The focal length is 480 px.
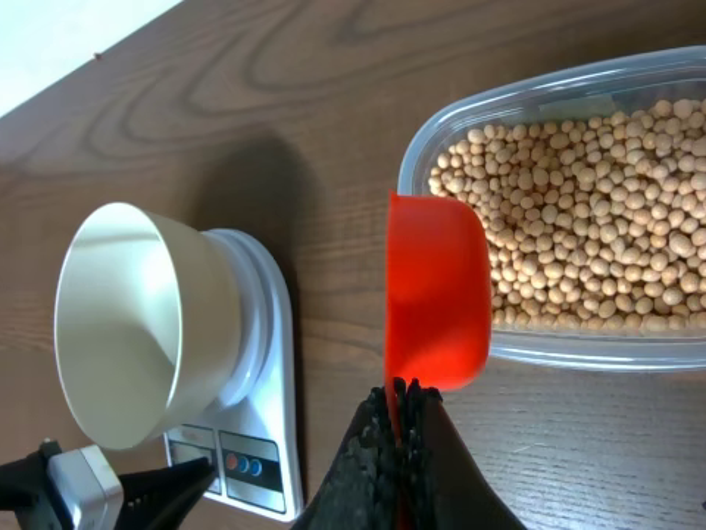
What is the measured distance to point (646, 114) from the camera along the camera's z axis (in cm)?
18.6

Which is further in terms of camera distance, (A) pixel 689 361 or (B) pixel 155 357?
(B) pixel 155 357

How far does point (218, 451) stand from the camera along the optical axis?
394 millimetres

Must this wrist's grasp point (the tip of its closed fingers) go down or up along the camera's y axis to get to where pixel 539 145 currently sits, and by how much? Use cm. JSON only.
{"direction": "up", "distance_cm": 8.9}

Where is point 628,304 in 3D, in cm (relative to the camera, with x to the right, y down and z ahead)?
(11.4, 1.6, 18.8)

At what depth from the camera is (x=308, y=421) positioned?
0.363 meters

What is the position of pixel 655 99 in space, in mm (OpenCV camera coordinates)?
(121, -66, 181)

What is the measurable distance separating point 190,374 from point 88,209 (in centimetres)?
37.9

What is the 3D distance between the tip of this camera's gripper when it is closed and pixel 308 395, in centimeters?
27.9

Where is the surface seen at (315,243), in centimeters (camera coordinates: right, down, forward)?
(-2.7, -1.6, 36.4)

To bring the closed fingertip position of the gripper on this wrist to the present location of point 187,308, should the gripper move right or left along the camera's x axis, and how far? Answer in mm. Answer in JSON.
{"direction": "left", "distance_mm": 105}

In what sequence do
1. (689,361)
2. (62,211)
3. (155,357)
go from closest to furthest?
(689,361)
(155,357)
(62,211)

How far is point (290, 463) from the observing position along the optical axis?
350mm

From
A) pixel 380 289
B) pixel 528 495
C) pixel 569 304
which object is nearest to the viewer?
pixel 569 304

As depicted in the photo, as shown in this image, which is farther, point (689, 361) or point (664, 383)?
point (664, 383)

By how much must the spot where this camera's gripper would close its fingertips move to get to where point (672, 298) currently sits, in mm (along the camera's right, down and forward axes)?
(118, -21, 82)

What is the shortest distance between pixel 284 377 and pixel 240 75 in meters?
0.261

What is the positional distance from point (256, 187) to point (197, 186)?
0.264 feet

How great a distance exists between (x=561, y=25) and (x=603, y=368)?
0.194m

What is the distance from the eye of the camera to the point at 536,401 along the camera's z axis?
0.261 metres

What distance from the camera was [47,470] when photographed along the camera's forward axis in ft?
0.878

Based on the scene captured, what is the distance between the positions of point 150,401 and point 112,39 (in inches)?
16.14

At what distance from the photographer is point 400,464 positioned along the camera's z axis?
72 mm

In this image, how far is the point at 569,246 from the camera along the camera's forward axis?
201 millimetres

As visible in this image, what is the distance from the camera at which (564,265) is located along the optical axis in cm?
20.4

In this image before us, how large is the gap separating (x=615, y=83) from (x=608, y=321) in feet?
0.317

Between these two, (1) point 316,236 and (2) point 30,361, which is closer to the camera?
(1) point 316,236
